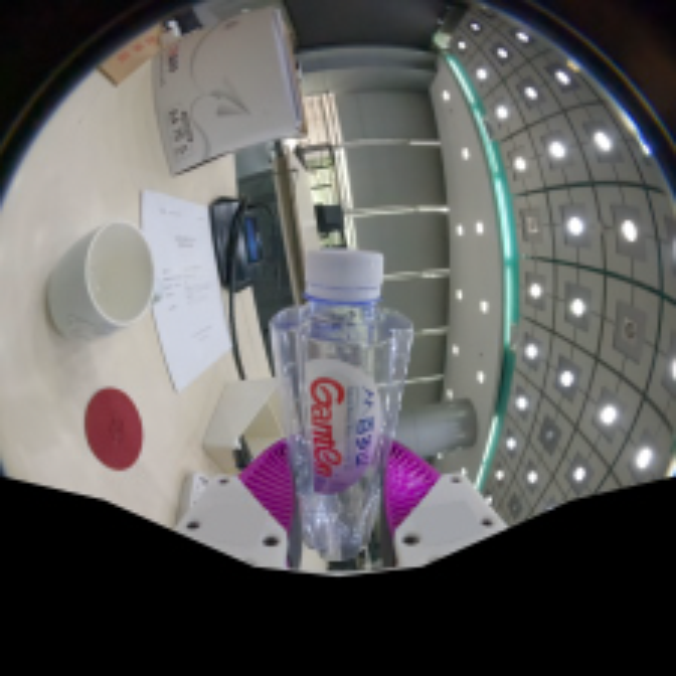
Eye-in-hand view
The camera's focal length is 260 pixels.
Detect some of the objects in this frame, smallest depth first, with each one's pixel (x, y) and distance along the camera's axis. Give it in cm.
1. white paper sheet: [188, 315]; 37.0 cm
2. beige open box: [251, 408]; 40.8 cm
3. black electronic device: [227, 215]; 47.8 cm
4. black electronic device: [330, 218]; 429.8 cm

